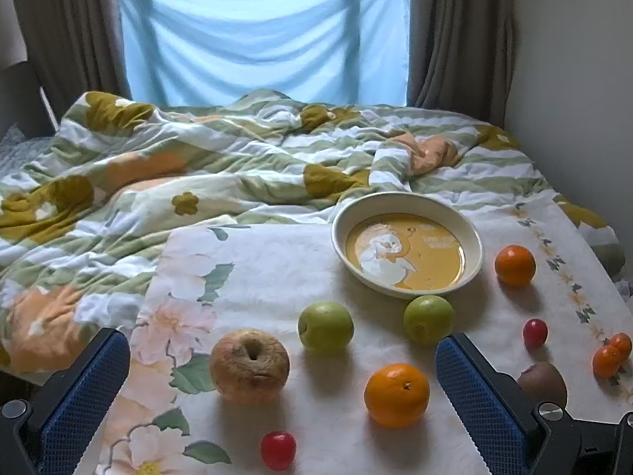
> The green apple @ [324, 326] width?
5.4 cm
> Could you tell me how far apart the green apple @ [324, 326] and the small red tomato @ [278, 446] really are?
11.9 cm
